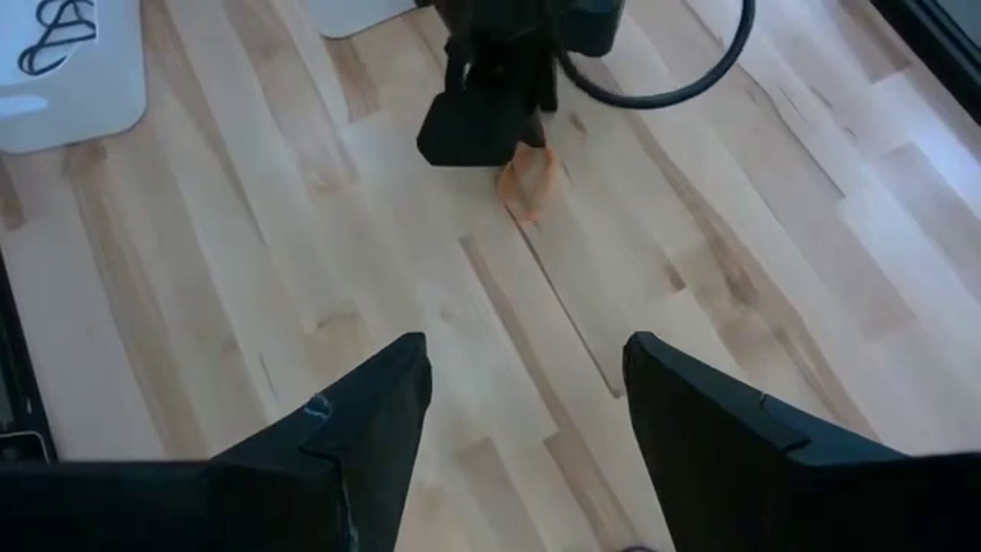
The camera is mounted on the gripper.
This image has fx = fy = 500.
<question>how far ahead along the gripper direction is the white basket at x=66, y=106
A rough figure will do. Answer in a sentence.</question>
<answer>The axial distance from the jaws to the white basket at x=66, y=106 is 29 centimeters.</answer>
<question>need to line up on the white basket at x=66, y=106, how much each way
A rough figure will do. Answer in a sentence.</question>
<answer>Pointing the fingers straight at the white basket at x=66, y=106 calls for a shift of 32 centimeters to the left and 4 centimeters up.</answer>
